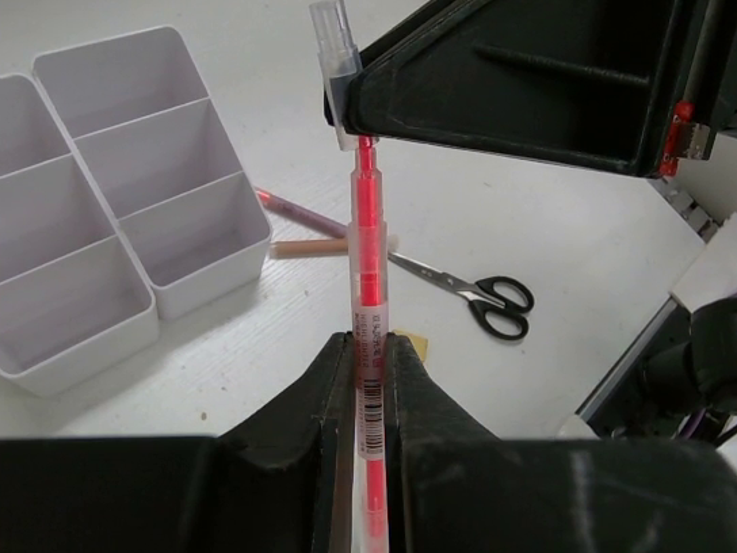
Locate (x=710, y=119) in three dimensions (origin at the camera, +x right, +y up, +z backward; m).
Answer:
(0.090, 0.041, -0.134)

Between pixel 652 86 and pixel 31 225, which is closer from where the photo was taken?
pixel 652 86

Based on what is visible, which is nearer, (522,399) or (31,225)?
(31,225)

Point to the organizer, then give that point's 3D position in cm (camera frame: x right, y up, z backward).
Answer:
(156, 309), at (-14.1, -2.2, -35.9)

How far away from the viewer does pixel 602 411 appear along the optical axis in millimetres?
484

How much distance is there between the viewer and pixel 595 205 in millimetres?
596

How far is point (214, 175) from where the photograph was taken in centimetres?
43.2

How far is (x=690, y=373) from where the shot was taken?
451 millimetres

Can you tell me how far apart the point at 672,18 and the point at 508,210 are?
433 millimetres

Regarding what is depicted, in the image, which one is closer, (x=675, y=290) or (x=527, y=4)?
(x=527, y=4)

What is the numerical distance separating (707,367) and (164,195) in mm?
462

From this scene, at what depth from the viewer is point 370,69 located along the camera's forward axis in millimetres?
122

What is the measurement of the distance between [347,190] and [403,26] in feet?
1.264

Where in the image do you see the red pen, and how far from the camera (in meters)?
(369, 293), 0.135 meters

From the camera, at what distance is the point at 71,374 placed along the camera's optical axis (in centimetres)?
36.2

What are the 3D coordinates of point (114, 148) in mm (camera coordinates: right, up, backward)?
(-168, 85, -361)

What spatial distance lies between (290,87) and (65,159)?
267 millimetres

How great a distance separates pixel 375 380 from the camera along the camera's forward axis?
5.44 inches

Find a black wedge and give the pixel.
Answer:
(351, 90)

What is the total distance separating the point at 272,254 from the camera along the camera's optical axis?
0.461 m
